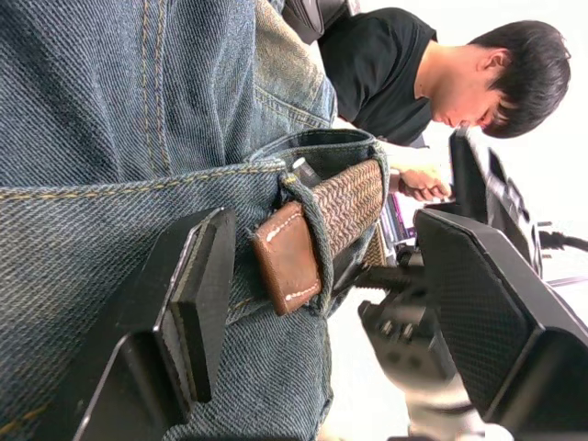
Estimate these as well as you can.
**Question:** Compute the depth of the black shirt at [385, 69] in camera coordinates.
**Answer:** Roughly 0.763 m from the viewpoint.

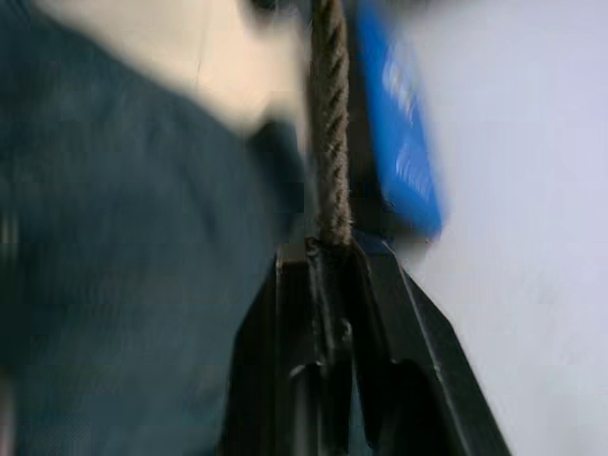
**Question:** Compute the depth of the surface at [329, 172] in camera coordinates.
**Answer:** Roughly 0.080 m from the viewpoint.

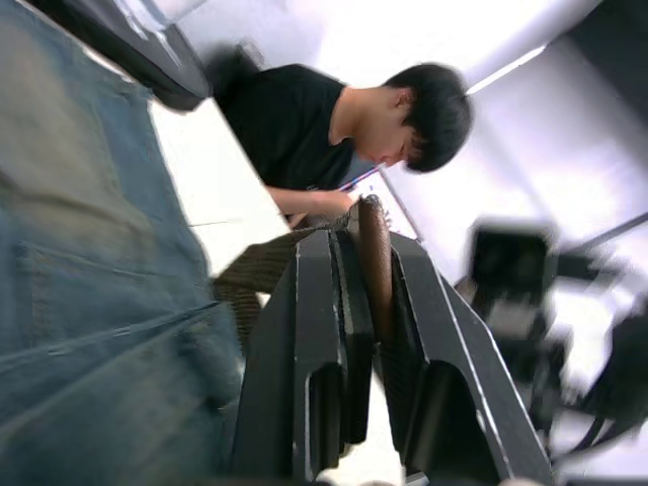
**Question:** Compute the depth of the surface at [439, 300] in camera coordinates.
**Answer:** Roughly 0.067 m from the viewpoint.

